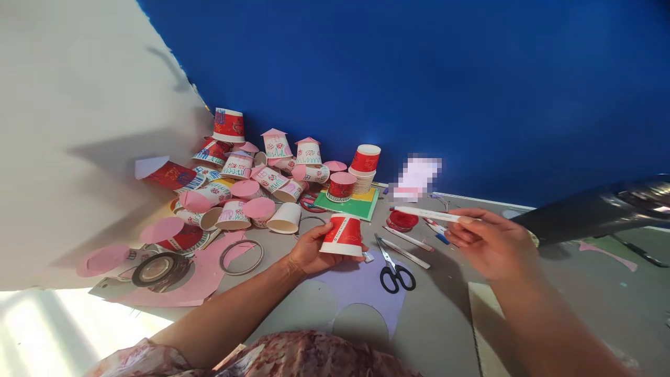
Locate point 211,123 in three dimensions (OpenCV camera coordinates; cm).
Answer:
(-29.1, -21.9, 41.5)

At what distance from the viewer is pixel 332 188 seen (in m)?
0.425

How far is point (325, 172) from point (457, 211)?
293mm

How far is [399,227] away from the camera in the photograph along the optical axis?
38.8 cm

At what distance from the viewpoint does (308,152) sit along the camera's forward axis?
1.306ft

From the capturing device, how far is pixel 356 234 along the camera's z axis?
0.911 ft

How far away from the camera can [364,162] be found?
0.388 m

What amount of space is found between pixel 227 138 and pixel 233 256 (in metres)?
0.356

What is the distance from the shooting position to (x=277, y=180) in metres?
0.404

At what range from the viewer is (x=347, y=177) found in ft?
1.323

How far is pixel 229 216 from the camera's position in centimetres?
35.0

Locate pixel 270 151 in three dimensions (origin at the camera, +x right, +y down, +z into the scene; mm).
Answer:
(-142, -124, 406)

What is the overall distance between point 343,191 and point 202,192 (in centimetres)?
30.3

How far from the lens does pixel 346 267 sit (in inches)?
13.26

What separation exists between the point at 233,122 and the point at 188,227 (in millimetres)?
313

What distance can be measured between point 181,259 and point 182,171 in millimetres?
227

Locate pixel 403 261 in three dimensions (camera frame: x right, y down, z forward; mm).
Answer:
(154, 196, 346)

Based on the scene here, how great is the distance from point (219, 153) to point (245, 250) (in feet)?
1.006
